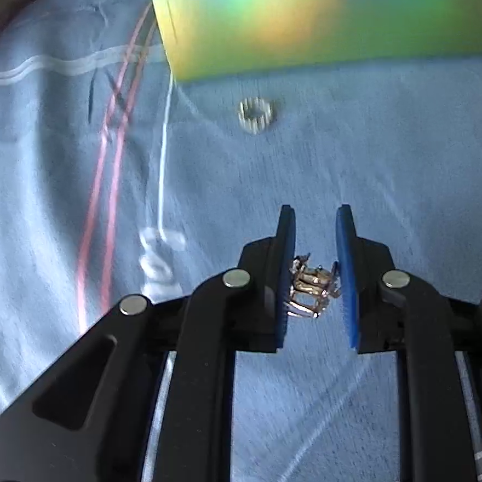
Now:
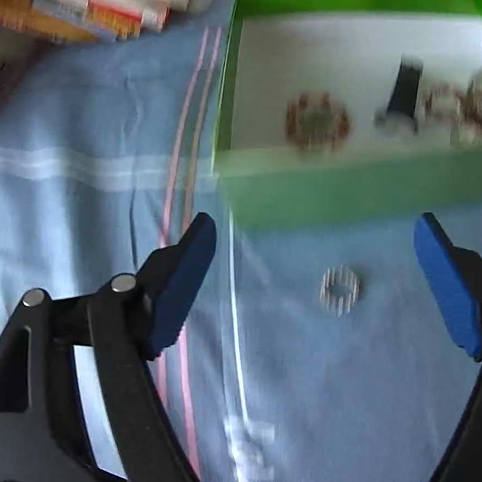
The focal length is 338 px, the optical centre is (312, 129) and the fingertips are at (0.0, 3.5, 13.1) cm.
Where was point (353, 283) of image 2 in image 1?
[267, 107]
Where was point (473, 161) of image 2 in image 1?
out of view
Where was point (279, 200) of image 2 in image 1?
[205, 33]
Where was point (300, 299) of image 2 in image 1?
[221, 126]
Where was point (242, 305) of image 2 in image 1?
[171, 131]
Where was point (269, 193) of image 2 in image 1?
[197, 17]
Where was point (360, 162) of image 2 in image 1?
out of view
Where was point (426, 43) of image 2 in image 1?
out of view
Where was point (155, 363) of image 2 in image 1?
[91, 188]
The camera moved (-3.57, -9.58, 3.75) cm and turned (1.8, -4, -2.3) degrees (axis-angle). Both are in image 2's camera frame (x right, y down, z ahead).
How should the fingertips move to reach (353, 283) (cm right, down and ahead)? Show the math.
In image 1: (267, 107)
Lens distortion: too large to triangulate
Depth ≈ 18.1 cm
Right of the camera ≈ 2.4 cm
Down from the camera ≈ 9.0 cm
Offset = (right, down, depth) − fingertips = (2.4, 9.0, 18.1) − (0.0, 3.5, 13.1) = (2.4, 5.5, 5.0) cm
Between the fingers? no
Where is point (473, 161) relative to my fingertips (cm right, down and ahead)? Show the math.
In image 1: out of view, so can't triangulate
Depth ≈ 17.1 cm
Right of the camera ≈ 8.9 cm
Down from the camera ≈ 1.8 cm
Offset = (right, down, depth) − fingertips = (8.9, 1.8, 17.1) − (0.0, 3.5, 13.1) = (8.9, -1.7, 4.0) cm
Between the fingers? no
